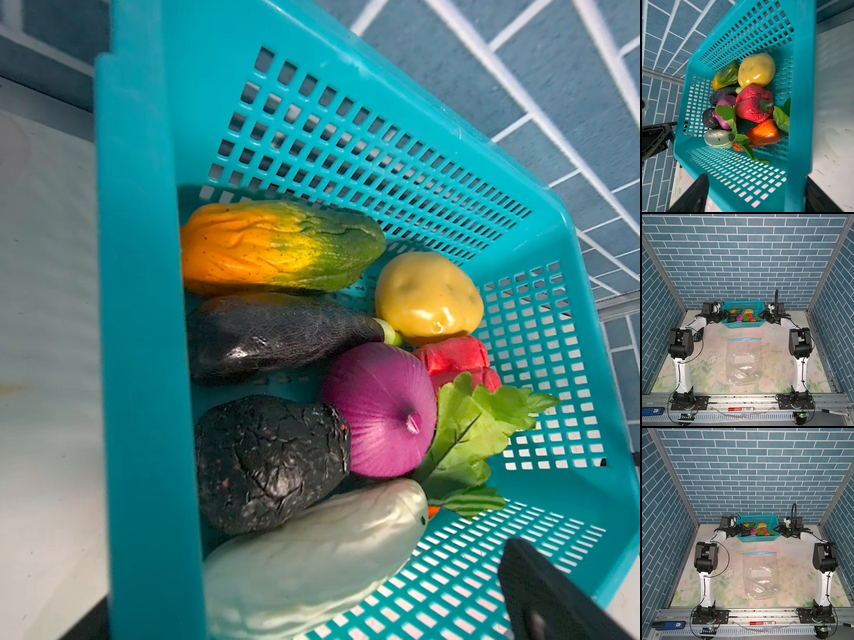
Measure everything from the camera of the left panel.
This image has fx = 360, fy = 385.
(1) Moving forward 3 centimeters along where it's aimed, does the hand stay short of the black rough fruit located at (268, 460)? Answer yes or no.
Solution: Yes
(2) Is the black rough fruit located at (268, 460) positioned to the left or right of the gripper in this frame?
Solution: Left
